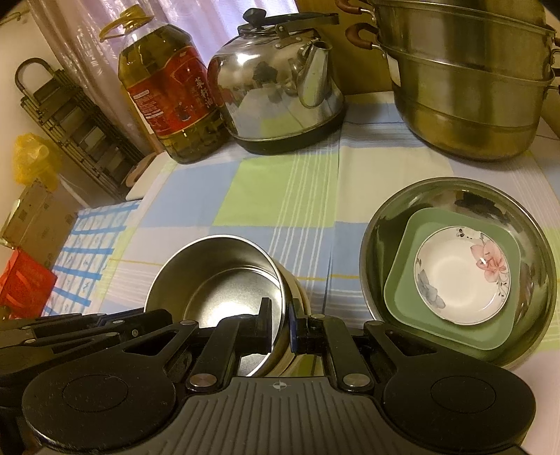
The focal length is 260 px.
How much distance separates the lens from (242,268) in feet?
0.66

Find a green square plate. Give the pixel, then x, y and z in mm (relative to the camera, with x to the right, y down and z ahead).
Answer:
[452, 329], at (157, 80, 188)

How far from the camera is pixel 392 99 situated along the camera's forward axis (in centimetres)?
43.2

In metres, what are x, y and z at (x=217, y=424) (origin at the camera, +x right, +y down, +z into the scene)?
(-0.012, 0.037, 0.042)

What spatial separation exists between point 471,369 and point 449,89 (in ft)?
1.04

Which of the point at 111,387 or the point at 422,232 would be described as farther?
the point at 422,232

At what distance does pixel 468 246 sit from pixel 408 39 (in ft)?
0.83

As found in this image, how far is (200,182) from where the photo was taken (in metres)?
0.46

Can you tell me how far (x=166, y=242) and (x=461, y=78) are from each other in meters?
0.47

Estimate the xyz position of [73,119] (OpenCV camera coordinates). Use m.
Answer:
(-1.621, -0.963, 1.427)

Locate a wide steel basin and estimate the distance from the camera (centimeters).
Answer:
(455, 196), 24.2 centimeters

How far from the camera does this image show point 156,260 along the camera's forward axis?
0.38 metres

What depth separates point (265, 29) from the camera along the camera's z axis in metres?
0.32

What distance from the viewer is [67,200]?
1.31 metres

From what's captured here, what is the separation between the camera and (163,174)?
526 mm

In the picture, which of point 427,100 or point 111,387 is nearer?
point 111,387

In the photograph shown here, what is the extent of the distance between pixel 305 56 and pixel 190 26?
4.361ft

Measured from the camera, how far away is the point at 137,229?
0.44 meters

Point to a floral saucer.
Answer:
[462,273]

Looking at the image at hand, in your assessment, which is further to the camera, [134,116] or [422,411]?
[134,116]
